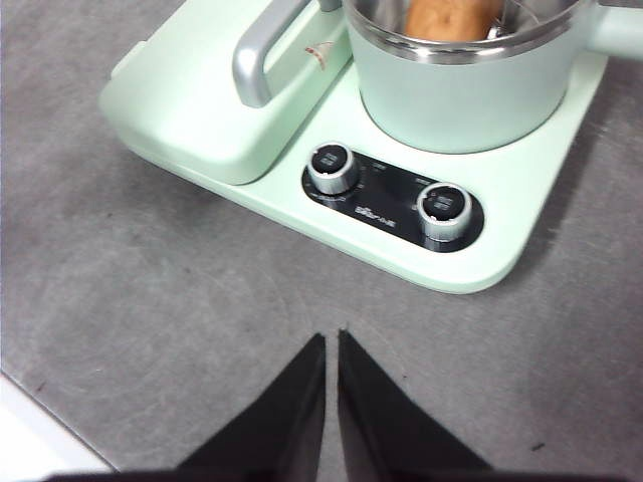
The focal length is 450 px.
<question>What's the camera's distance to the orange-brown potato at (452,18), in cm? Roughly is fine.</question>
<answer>approximately 28cm</answer>
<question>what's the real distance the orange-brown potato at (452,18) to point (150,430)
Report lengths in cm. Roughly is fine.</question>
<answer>approximately 35cm</answer>
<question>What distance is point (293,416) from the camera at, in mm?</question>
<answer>approximately 80mm</answer>
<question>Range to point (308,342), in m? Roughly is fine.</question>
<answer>approximately 0.11m</answer>
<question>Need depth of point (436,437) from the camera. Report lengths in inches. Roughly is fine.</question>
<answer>approximately 3in</answer>
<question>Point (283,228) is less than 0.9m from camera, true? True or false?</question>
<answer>true</answer>
